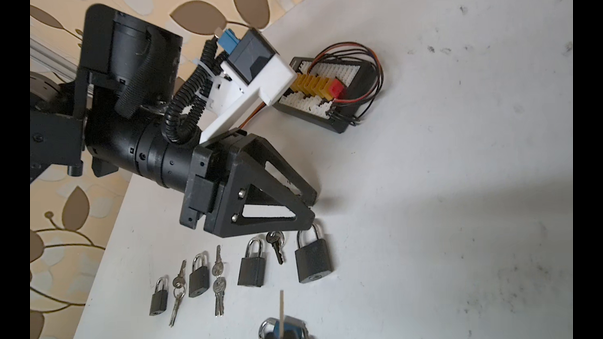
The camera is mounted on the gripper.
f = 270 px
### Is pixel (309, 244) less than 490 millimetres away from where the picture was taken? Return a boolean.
True

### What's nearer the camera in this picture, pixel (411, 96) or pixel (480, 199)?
Pixel (480, 199)

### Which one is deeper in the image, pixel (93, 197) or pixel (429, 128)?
Pixel (93, 197)

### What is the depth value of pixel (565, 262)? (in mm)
150 millimetres

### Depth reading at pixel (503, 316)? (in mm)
155 millimetres

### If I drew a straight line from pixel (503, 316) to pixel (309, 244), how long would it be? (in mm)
148 millimetres

